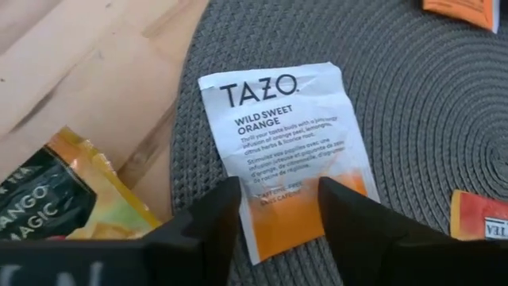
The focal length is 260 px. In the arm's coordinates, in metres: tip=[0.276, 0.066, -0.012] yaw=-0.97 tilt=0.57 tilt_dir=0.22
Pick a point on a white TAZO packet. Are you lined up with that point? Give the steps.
White TAZO packet: pixel (286, 128)
Going straight down, the gripper lands at: (279, 190)
Offset right in the image ≈ 0.000 m
Offset up in the image ≈ 0.025 m
Image right, in the arm's axes = (cos(yaw), sin(yaw)) = (cos(-0.97), sin(-0.97)) = (0.565, -0.825)
Image up, in the arm's axes = (-sin(yaw), cos(yaw)) = (0.825, 0.565)
Move = offset right × image right + offset up × image up = 0.000 × (0.565, -0.825) + 0.025 × (0.825, 0.565) = (0.021, 0.014) m
Target = tip + move = (0.276, 0.066) + (0.021, 0.014) = (0.297, 0.080) m
Distance to move = √(0.021² + 0.014²) = 0.025 m
Lined up (within 0.02 m)? 0.025 ≥ 0.02, so no
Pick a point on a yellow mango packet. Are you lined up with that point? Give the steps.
Yellow mango packet: pixel (72, 199)
Going straight down, the gripper lands at: (279, 190)
Offset right in the image ≈ -0.074 m
Offset up in the image ≈ -0.002 m
Image right, in the arm's axes = (cos(yaw), sin(yaw)) = (cos(-0.97), sin(-0.97)) = (0.565, -0.825)
Image up, in the arm's axes = (-sin(yaw), cos(yaw)) = (0.825, 0.565)
Move = offset right × image right + offset up × image up = -0.074 × (0.565, -0.825) + (-0.002) × (0.825, 0.565) = (-0.043, 0.060) m
Target = tip + move = (0.276, 0.066) + (-0.043, 0.060) = (0.233, 0.126) m
Distance to move = √((-0.043)² + 0.060²) = 0.074 m
Lined up (within 0.02 m)? 0.074 ≥ 0.02, so no
